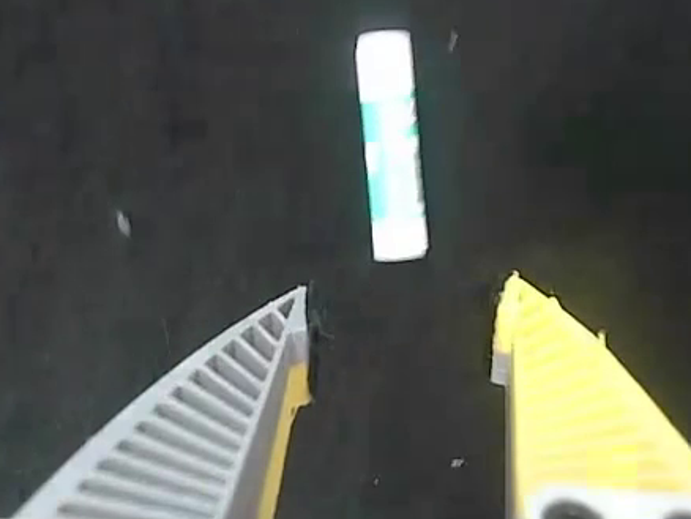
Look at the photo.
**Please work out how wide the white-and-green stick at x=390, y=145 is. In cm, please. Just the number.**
2.0

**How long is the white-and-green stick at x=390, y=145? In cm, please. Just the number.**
8.6

